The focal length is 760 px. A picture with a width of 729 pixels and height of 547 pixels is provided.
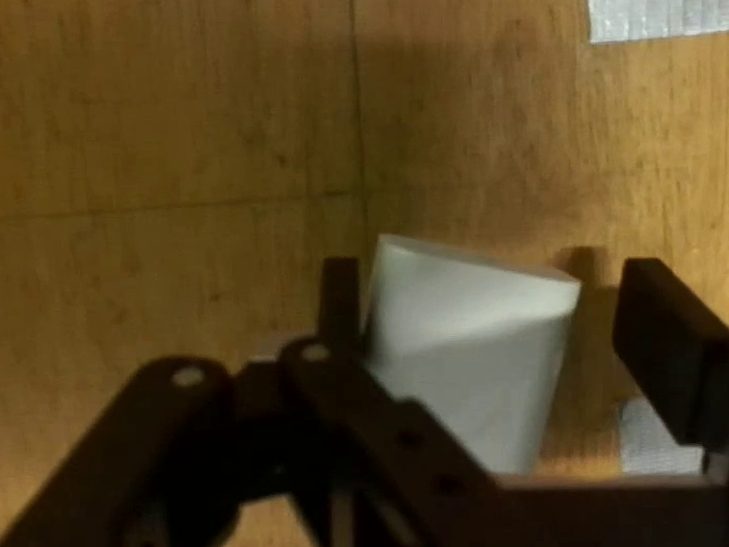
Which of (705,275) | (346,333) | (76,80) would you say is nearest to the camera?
(346,333)

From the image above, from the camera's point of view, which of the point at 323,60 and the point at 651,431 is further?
the point at 651,431

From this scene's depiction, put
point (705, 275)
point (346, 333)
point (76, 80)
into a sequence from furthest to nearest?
point (705, 275)
point (76, 80)
point (346, 333)

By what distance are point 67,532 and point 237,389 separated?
0.130ft

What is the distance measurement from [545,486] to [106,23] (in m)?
0.13

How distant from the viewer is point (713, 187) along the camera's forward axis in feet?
0.58

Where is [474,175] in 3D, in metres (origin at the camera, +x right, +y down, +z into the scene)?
(0.025, -0.022, 0.171)

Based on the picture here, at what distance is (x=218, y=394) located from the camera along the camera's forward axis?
4.38 inches

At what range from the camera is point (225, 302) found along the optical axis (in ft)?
0.56

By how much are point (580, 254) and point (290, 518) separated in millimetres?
93

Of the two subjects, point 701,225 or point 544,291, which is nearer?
point 544,291

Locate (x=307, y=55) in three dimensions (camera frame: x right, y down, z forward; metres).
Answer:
(-0.012, -0.047, 0.163)

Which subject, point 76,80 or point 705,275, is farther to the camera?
point 705,275

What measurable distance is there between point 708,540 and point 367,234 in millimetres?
102

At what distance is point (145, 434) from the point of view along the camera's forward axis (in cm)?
10.1

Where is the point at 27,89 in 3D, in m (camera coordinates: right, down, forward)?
(-0.070, -0.038, 0.159)

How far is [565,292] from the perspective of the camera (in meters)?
0.15

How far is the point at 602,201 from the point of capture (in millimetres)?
175

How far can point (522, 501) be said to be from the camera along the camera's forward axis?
0.284 ft

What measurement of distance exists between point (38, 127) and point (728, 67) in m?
0.15

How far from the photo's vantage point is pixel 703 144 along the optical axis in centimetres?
17.4

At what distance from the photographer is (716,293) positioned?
0.597 ft

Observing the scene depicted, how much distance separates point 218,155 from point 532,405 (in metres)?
0.08
